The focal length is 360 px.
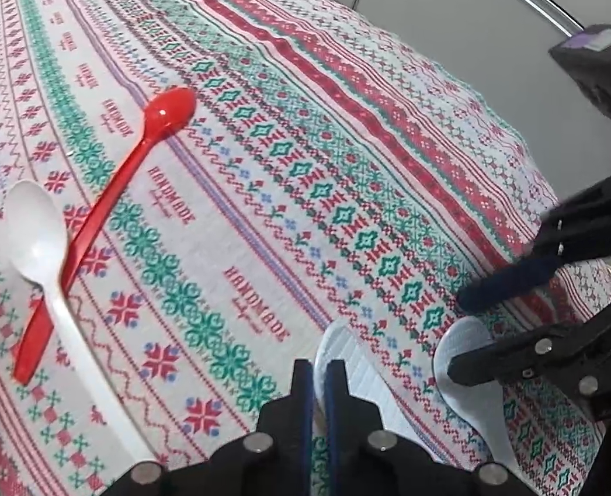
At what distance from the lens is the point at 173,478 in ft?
0.212

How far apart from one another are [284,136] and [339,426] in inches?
6.42

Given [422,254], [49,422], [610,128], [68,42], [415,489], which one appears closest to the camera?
[415,489]

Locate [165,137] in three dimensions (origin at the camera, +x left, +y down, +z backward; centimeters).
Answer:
(7.8, -6.3, -18.4)

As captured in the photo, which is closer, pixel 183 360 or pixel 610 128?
pixel 183 360

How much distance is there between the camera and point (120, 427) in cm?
11.5

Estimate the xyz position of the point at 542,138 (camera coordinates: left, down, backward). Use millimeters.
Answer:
(-452, -224, -560)

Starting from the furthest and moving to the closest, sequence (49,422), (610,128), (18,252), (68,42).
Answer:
1. (610,128)
2. (68,42)
3. (18,252)
4. (49,422)

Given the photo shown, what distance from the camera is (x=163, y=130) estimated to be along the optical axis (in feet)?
0.603

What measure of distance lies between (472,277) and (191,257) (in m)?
0.151

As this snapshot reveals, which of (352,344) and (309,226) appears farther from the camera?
(309,226)

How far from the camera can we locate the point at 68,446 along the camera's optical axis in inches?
4.14

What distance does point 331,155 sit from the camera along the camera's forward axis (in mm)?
203

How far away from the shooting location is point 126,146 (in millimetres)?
177

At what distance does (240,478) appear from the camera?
6.3cm

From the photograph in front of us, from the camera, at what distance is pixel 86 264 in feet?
0.468

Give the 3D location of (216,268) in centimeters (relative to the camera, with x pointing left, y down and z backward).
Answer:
(4.0, 0.9, -15.7)

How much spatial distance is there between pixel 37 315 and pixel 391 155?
0.213 metres

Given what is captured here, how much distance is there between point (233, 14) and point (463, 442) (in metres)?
0.349

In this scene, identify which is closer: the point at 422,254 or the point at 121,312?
the point at 121,312

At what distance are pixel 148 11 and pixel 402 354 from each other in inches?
13.33

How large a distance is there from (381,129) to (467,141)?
0.076 metres

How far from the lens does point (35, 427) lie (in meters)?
0.104
